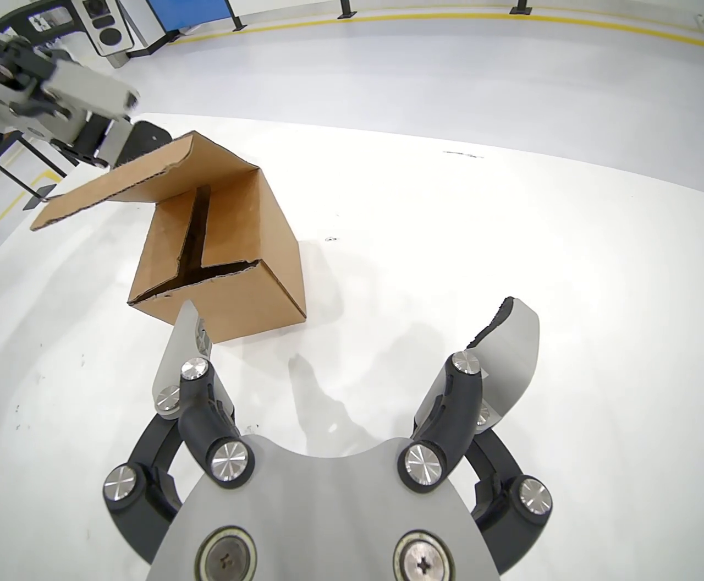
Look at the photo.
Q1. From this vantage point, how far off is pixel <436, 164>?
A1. 0.243 metres.

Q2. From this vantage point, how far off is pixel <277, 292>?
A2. 0.162 metres.

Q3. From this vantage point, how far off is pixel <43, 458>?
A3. 0.208 metres.

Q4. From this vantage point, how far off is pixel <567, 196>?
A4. 0.194 metres.

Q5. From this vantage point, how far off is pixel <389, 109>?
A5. 1.432 metres.

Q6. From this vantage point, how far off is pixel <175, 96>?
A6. 2.286 metres.

